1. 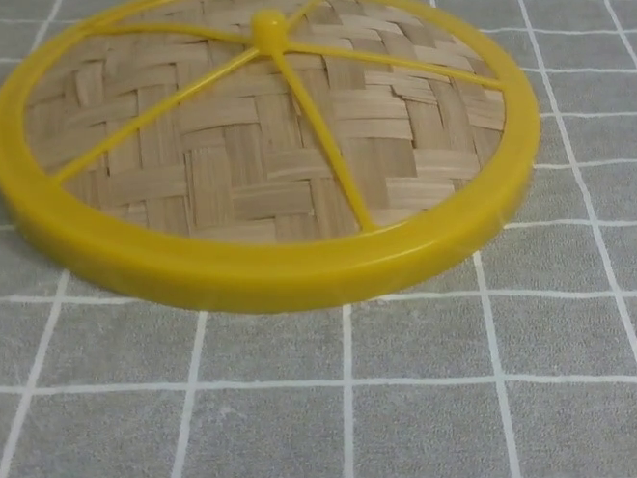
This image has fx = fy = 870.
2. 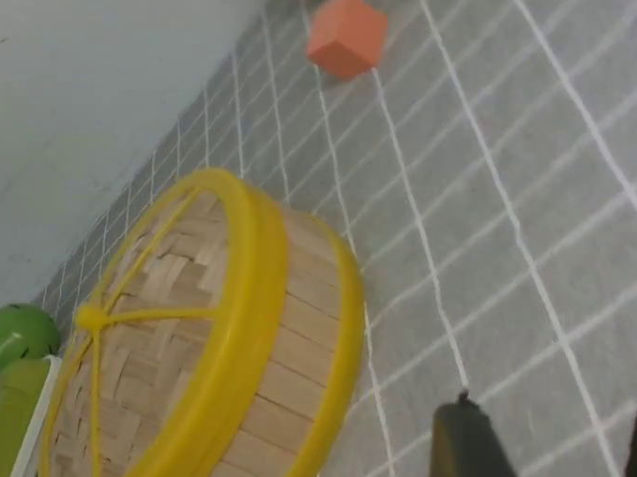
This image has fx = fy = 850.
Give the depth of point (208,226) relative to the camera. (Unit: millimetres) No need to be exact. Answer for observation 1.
305 millimetres
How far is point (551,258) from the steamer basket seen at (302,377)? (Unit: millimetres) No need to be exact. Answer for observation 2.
126 millimetres
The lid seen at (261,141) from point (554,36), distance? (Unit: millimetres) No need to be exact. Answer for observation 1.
199 millimetres
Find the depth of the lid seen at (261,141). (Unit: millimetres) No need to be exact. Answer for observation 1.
327 millimetres
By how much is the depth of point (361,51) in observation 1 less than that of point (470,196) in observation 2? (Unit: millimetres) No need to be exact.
75 millimetres
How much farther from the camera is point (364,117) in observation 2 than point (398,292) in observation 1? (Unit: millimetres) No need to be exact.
264 millimetres
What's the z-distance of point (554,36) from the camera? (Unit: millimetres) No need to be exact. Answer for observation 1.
448 millimetres
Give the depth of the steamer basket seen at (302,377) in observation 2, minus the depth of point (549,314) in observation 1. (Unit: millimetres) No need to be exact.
113 millimetres
